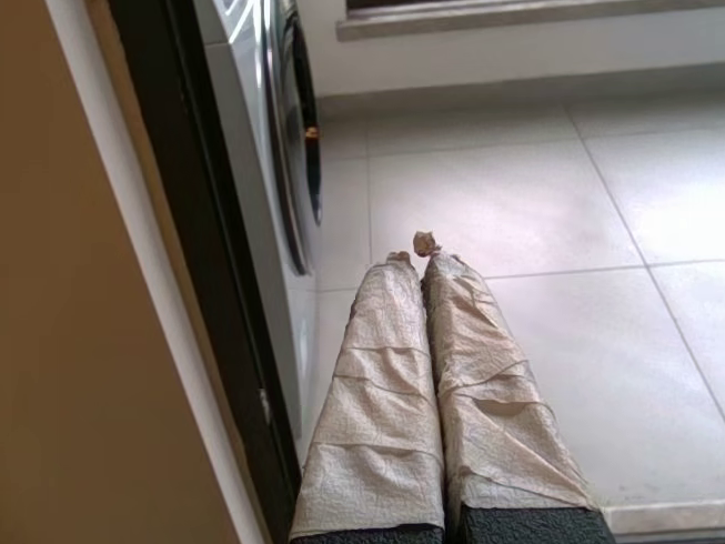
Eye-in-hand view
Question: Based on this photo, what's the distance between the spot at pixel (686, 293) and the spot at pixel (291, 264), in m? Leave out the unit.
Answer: 0.82

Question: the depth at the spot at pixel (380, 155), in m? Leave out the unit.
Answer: 1.95

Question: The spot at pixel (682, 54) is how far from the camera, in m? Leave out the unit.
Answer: 2.11

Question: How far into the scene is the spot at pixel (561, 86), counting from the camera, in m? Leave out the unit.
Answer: 2.13

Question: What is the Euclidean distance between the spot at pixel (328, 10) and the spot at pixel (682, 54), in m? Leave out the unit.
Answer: 1.03

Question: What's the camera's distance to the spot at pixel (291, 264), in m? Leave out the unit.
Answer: 1.15

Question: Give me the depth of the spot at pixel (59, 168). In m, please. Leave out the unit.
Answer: 0.49

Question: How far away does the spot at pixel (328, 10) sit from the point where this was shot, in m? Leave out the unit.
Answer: 2.05

